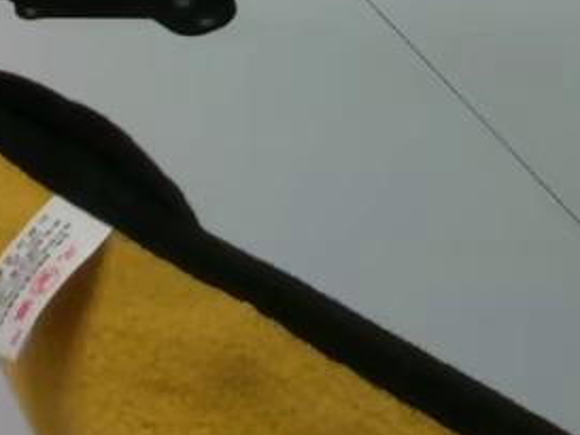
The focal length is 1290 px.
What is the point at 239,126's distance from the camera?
0.578m

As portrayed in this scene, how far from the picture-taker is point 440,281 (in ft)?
1.781

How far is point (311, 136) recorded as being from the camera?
1.903 ft

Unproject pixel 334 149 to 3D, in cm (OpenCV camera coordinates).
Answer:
(2.0, -3.0, 57.7)

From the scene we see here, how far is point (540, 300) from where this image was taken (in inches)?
21.40

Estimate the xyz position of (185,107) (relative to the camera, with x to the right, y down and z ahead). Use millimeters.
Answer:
(-46, -49, 581)

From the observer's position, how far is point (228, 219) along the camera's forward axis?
0.549 m

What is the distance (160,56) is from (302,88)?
2.60 inches

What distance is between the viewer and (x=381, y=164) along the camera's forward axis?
57.5 cm

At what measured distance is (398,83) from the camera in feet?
1.981

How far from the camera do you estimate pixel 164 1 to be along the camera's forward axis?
349 mm

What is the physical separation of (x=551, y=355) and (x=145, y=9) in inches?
10.05

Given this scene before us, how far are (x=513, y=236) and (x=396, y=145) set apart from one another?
0.223ft

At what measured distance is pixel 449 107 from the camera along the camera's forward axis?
600 millimetres

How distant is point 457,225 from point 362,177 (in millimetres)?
48

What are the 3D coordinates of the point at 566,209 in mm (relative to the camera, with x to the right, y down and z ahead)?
(124, -3, 574)
